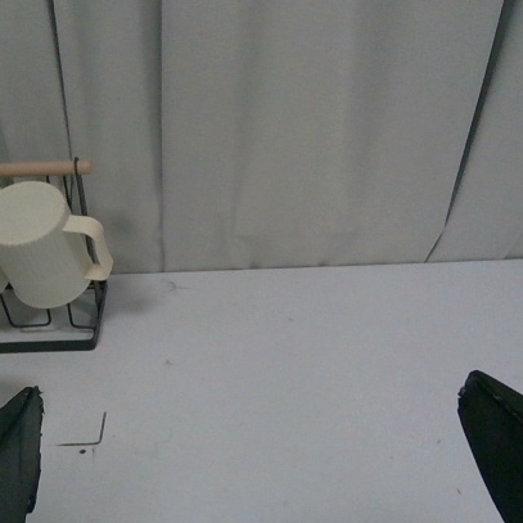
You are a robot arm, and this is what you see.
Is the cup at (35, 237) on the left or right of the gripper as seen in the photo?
Left, I think.
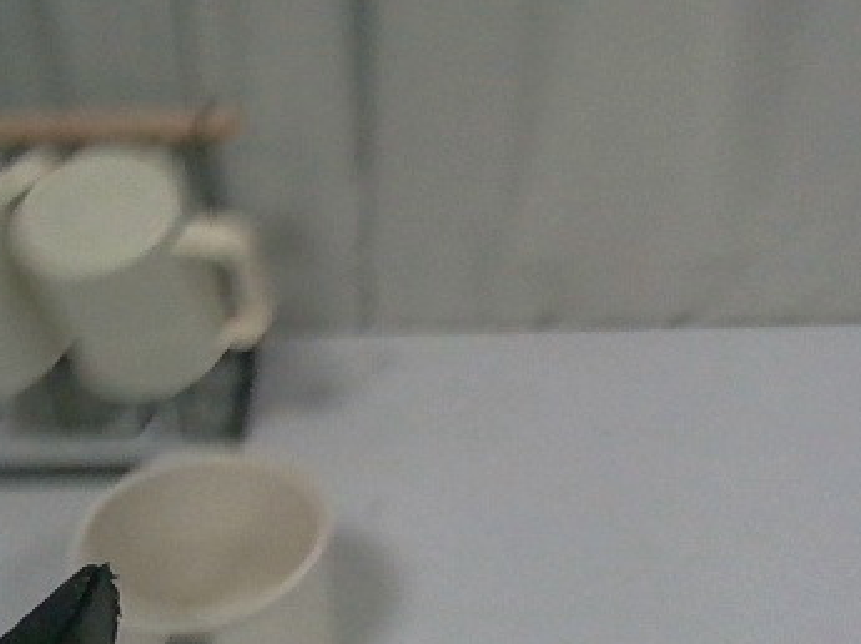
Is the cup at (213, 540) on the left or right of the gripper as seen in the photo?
Left, I think.
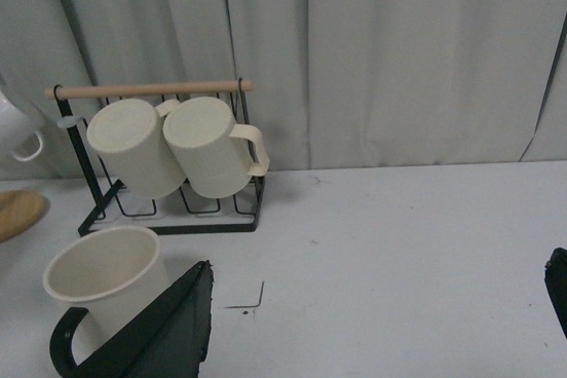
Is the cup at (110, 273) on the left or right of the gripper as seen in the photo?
Left, I think.
